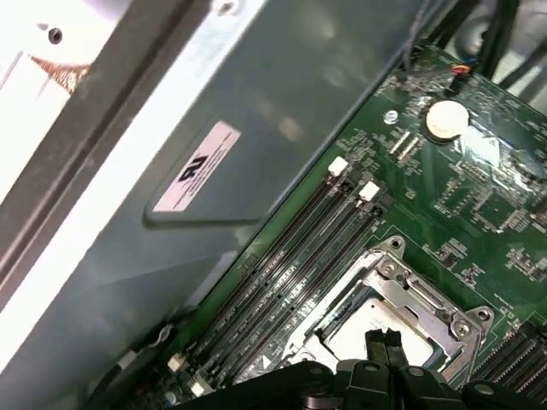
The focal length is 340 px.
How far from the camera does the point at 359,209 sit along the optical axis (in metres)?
0.183

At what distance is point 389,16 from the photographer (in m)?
0.134

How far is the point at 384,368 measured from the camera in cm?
10.7

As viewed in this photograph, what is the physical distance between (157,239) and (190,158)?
1.27 inches

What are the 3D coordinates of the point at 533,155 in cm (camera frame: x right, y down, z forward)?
(13.0, -2.8, 16.6)

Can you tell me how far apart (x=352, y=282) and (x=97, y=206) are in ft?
0.504

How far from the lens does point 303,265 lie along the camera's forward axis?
19.4 centimetres

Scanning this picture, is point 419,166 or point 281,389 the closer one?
point 281,389

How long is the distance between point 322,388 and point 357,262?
0.100m

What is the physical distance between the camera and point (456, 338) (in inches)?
6.63

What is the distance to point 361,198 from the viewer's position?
0.577 ft

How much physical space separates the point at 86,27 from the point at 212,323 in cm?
22.3

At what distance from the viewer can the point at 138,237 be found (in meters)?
0.094

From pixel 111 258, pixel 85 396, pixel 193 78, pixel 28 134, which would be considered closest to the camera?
pixel 193 78

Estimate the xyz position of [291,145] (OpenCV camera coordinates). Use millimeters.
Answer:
(8, -29, 147)

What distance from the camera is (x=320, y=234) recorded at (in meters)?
0.190

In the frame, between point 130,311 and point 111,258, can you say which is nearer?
point 111,258

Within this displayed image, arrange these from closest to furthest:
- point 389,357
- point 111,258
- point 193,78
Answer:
point 193,78 → point 111,258 → point 389,357

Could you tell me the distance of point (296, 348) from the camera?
0.634 feet

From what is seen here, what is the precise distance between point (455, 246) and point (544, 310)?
0.050 metres

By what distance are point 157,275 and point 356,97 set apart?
0.131 meters

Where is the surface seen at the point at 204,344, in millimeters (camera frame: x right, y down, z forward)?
(-41, 82, 208)

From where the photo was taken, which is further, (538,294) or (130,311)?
(538,294)
